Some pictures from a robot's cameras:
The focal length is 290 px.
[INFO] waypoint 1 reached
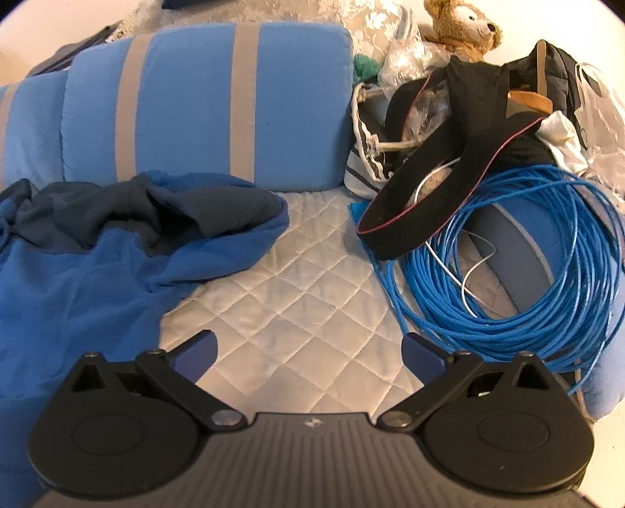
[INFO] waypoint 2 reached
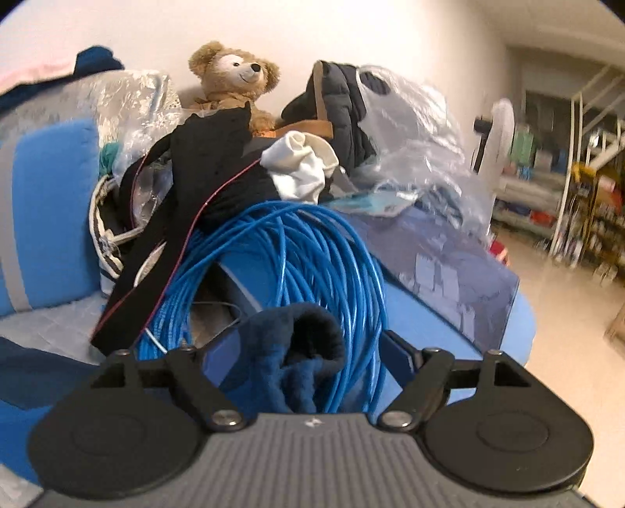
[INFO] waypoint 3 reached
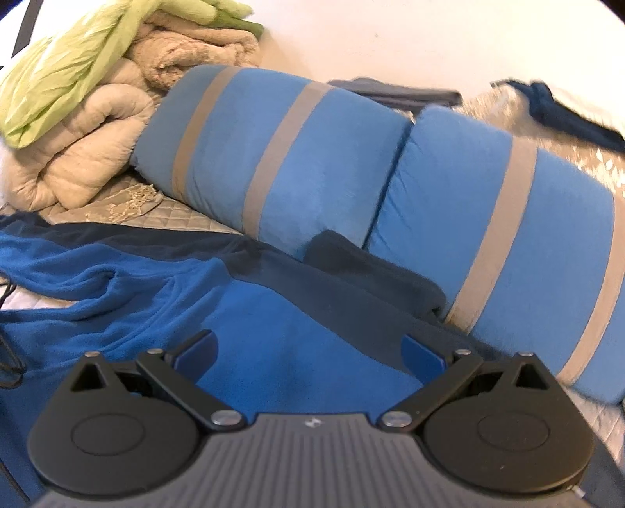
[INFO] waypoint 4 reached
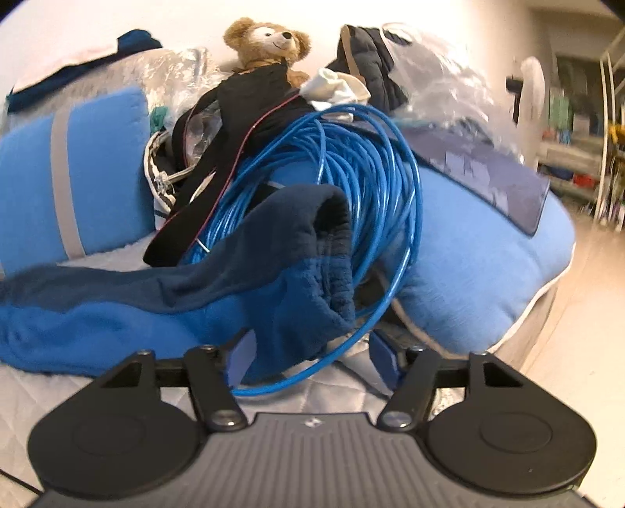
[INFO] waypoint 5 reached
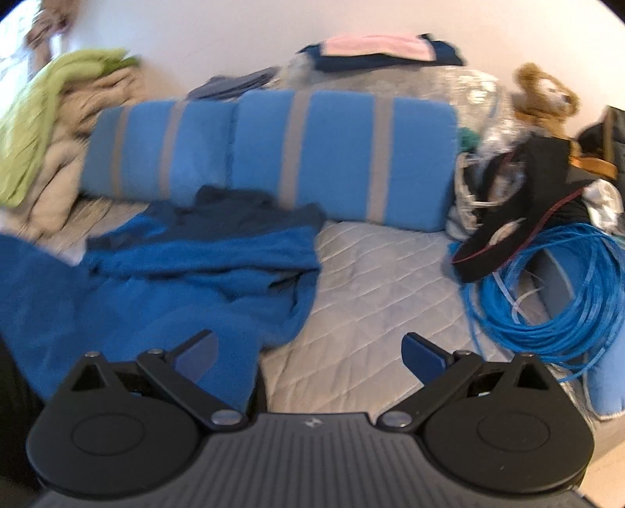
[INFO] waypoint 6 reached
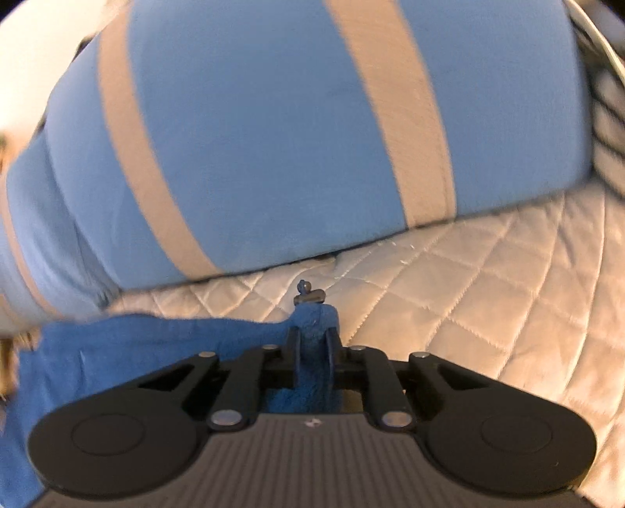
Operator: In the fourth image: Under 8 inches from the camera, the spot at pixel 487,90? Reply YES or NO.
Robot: NO.
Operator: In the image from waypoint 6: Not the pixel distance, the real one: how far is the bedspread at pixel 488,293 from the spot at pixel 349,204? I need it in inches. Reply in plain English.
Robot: distance from the bedspread at pixel 488,293 to the spot at pixel 349,204 is roughly 4.7 inches
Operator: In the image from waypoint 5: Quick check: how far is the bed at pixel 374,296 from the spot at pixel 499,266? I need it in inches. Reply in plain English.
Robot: Going straight from the bed at pixel 374,296 to the spot at pixel 499,266 covers 9.7 inches.
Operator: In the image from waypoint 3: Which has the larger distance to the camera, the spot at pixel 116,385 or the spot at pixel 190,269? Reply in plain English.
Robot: Of the pair the spot at pixel 116,385 and the spot at pixel 190,269, the one farther out is the spot at pixel 190,269.
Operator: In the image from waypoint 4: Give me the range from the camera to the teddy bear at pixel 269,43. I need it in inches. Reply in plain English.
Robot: The z-distance from the camera to the teddy bear at pixel 269,43 is 24.8 inches.
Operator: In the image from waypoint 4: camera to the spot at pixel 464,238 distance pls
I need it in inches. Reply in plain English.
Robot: The depth at the spot at pixel 464,238 is 9.0 inches.
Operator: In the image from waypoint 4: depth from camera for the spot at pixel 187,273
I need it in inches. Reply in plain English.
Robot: Looking through the camera, the spot at pixel 187,273 is about 11.2 inches away.
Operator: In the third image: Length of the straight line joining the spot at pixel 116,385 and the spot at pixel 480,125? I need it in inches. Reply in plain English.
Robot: The distance of the spot at pixel 116,385 from the spot at pixel 480,125 is about 20.2 inches.
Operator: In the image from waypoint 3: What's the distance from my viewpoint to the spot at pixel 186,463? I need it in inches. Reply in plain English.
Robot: Looking through the camera, the spot at pixel 186,463 is about 1.6 inches away.
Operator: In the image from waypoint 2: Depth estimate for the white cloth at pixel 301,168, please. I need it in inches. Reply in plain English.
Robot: The camera is separated from the white cloth at pixel 301,168 by 14.2 inches.
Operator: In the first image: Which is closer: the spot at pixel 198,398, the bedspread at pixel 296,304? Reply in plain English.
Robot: Comparing the spot at pixel 198,398 with the bedspread at pixel 296,304, the nearer to the camera is the spot at pixel 198,398.
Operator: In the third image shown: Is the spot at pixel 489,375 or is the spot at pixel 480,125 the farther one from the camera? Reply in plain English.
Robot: For the spot at pixel 489,375 versus the spot at pixel 480,125, the deeper object is the spot at pixel 480,125.
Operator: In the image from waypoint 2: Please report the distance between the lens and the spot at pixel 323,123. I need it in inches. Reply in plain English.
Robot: From the lens, the spot at pixel 323,123 is about 26.5 inches away.
